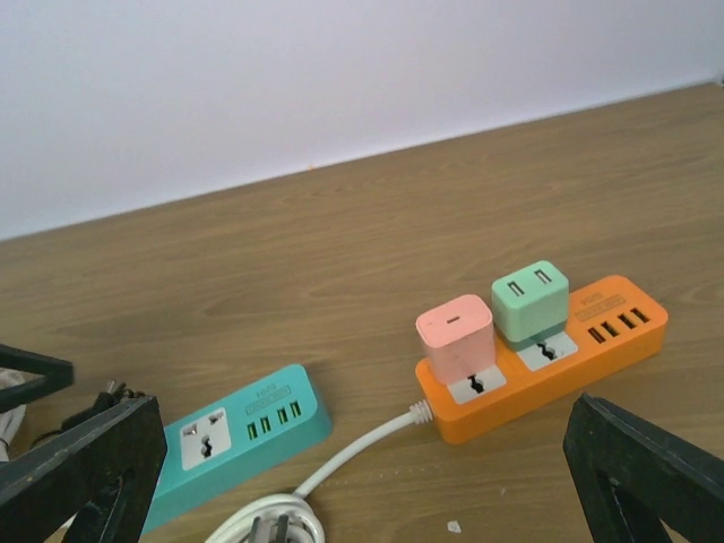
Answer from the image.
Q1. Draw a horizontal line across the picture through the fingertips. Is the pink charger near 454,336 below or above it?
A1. above

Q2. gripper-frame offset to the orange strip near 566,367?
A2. right by 0.121 m, down by 0.095 m and forward by 0.140 m

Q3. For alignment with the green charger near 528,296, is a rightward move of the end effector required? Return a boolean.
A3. true

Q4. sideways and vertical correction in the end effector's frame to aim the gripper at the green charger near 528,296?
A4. right by 0.094 m and down by 0.052 m

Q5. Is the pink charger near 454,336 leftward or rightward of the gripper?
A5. right

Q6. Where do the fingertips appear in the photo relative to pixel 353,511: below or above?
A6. above

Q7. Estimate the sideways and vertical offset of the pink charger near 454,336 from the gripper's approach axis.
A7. right by 0.050 m and down by 0.071 m

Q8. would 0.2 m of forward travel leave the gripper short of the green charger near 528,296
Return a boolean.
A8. false

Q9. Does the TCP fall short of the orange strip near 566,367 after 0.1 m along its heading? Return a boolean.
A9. true

